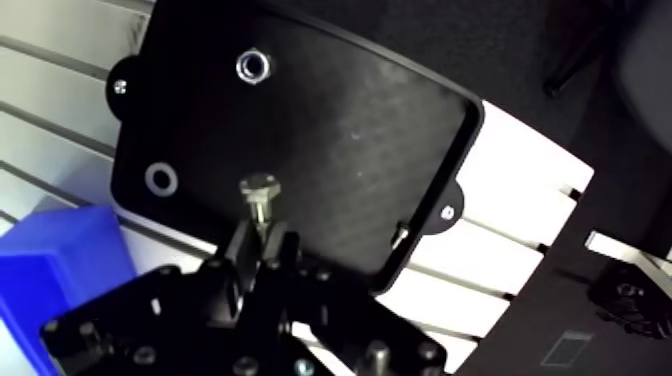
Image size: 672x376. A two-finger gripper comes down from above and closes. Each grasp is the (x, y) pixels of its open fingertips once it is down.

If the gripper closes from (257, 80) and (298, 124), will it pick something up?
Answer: No

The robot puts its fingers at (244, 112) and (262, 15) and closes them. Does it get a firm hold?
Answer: Yes

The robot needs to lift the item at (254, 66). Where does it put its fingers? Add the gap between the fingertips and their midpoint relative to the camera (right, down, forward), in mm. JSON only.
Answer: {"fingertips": [[245, 32], [269, 97]], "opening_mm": 41, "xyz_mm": [-42, -75, 204]}

